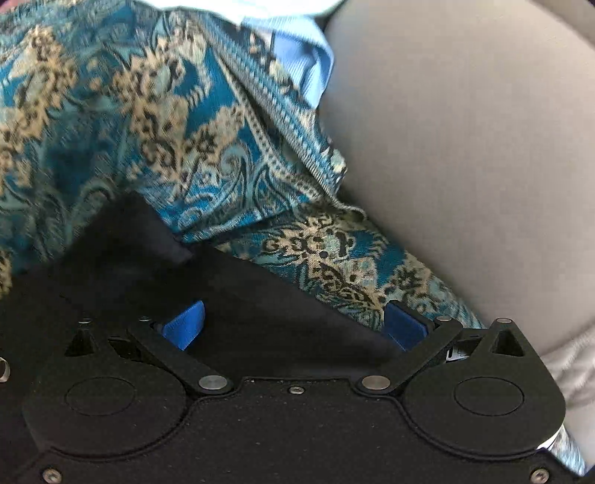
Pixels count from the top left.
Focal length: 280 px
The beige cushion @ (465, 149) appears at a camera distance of 5.8 inches.
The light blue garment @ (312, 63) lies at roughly 7.4 inches from the camera.
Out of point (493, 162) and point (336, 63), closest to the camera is point (493, 162).
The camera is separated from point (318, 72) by 7.5 inches.
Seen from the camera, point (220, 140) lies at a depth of 6.8 inches.
